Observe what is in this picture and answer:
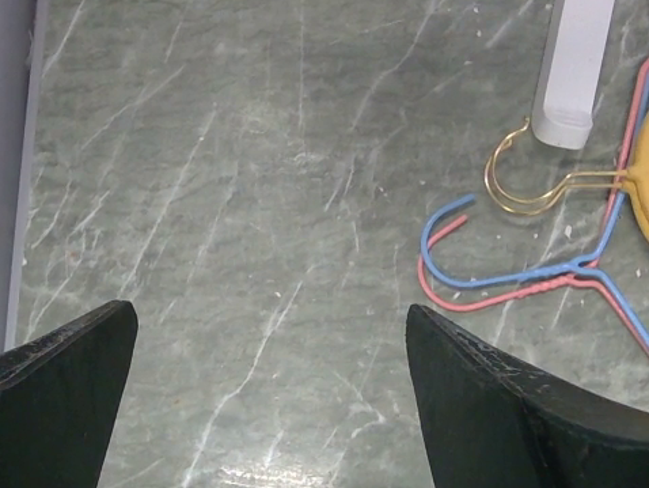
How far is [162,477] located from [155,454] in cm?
1.6

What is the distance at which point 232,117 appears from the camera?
0.36 m

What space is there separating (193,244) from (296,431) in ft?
0.47

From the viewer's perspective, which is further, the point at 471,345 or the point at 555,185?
the point at 555,185

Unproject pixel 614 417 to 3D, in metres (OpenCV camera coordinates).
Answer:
(0.040, 0.024, 0.076)

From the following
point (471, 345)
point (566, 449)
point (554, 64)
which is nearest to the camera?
point (566, 449)

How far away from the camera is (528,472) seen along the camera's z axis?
83mm

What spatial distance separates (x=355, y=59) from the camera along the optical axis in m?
0.36

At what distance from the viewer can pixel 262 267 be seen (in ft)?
1.16

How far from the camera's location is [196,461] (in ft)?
1.15

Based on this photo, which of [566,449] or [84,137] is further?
[84,137]

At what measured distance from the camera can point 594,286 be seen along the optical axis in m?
0.34

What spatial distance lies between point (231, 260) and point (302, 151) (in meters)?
0.09

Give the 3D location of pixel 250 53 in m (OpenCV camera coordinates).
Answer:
(-0.051, -0.130, 0.364)

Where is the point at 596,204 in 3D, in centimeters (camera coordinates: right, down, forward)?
(17.1, -2.5, 34.5)

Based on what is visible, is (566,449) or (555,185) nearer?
(566,449)

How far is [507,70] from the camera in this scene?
0.35 metres

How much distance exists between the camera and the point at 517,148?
0.35 metres

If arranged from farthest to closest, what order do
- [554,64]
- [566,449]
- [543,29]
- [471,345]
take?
[543,29] > [554,64] > [471,345] > [566,449]

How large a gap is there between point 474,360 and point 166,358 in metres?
0.29

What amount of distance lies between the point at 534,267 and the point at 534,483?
283 millimetres

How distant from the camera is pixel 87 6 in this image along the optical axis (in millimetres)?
373

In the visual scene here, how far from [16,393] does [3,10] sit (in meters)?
0.39
